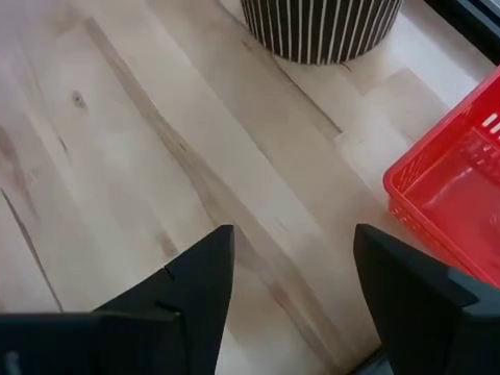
Estimate how far the red basket at x=498, y=193 sits to the left or right of the gripper tips. Report lengths in cm. Digits only. Count right as positive.
=> +14.3
Along the gripper's forward direction, how far do the fingertips have left to the red basket at x=498, y=193, in cm? Digits only.
=> 11.6
